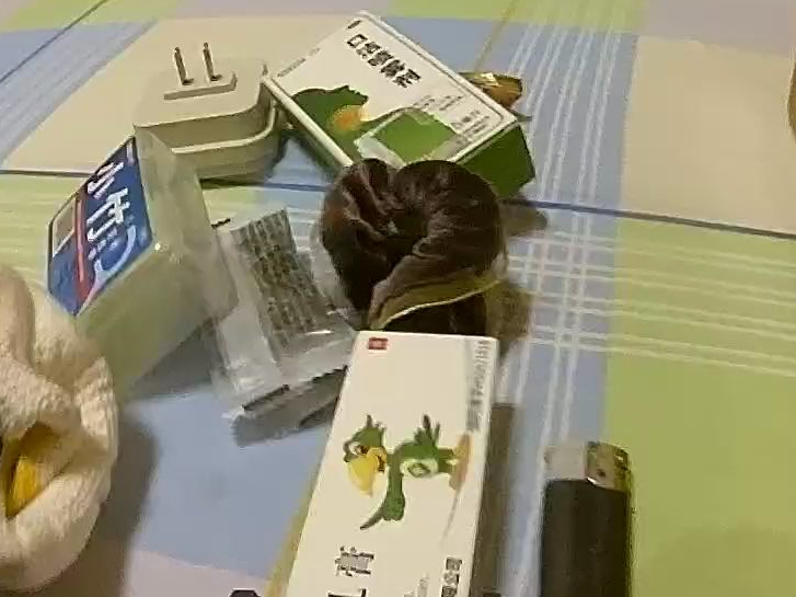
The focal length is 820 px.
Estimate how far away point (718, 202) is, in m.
0.290
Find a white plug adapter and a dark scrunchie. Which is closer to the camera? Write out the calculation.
White plug adapter: at (207, 110), depth ≈ 31.4 cm
Dark scrunchie: at (420, 228), depth ≈ 23.2 cm
Comparison: 23.2 < 31.4
Closer: dark scrunchie
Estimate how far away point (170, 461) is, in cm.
23.1
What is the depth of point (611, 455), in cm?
20.7
